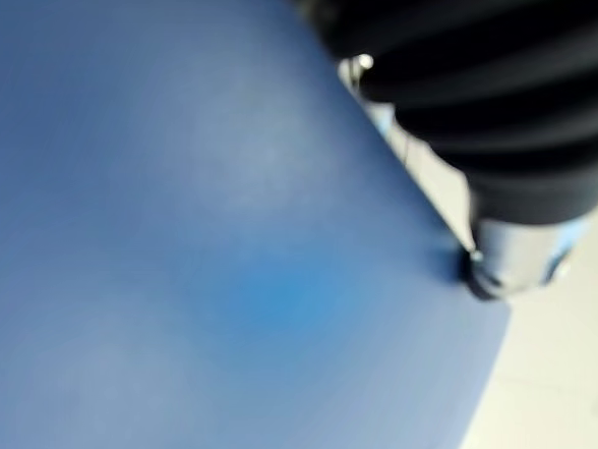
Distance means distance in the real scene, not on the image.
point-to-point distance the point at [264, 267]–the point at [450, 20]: 7 cm
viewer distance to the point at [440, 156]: 7 cm
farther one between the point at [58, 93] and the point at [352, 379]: the point at [352, 379]
